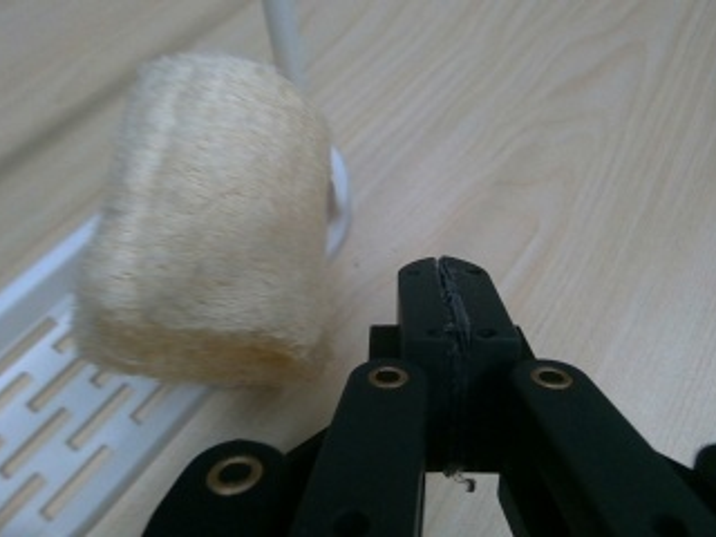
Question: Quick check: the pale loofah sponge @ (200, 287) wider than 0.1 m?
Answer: No

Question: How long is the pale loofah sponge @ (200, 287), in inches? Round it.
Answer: About 3 in

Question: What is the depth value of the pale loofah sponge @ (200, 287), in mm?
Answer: About 101 mm

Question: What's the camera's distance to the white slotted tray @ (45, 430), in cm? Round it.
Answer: About 14 cm

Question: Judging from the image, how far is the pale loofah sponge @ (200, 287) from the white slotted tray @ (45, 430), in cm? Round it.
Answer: About 9 cm

